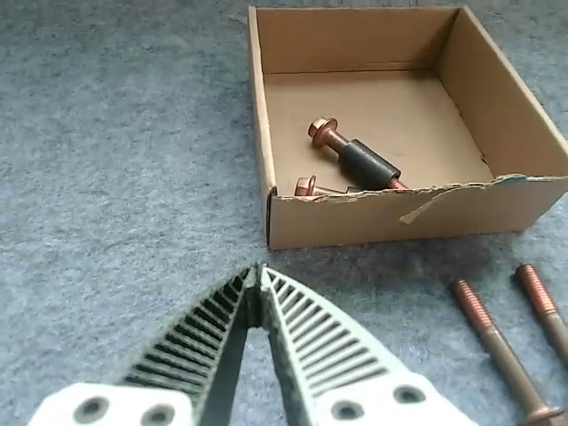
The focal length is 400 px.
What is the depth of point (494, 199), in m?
0.194
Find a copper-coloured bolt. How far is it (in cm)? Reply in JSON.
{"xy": [543, 303], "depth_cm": 19.8}
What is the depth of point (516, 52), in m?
0.333
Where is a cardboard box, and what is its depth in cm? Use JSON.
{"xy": [417, 83], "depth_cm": 30.0}
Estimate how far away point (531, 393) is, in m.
0.169
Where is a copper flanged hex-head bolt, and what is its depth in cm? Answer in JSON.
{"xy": [371, 172], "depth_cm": 23.0}
